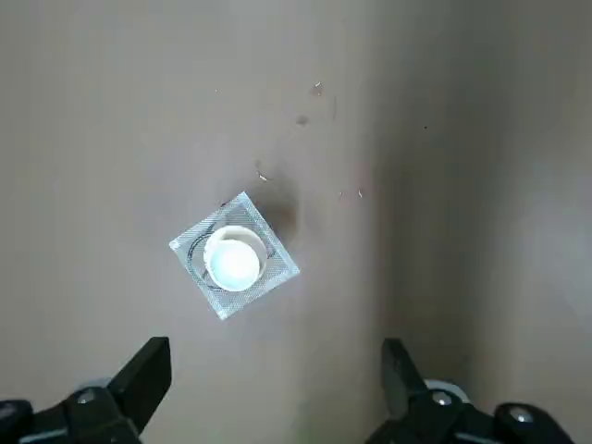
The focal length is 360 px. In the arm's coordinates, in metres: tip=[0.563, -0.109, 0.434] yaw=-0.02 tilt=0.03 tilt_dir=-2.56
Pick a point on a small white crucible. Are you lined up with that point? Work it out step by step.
Small white crucible: pixel (233, 258)
Where the gripper would land: (302, 220)
Gap right in the image ≈ -0.083 m
Gap up in the image ≈ -0.030 m
Image right, in the arm's axes = (cos(yaw), sin(yaw)) = (cos(-0.02), sin(-0.02)) = (1.000, -0.020)
Image up, in the arm's axes = (-sin(yaw), cos(yaw)) = (0.020, 1.000)
Move = gap right * image right + gap up * image up = -0.083 * (1.000, -0.020) + (-0.030) * (0.020, 1.000) = (-0.084, -0.028) m
Target = tip + move = (0.563, -0.109) + (-0.084, -0.028) = (0.479, -0.137) m
Length of the move = sqrt((-0.084)^2 + (-0.028)^2) = 0.089 m
Lined up (within 0.02 m)? 0.089 >= 0.02, so no
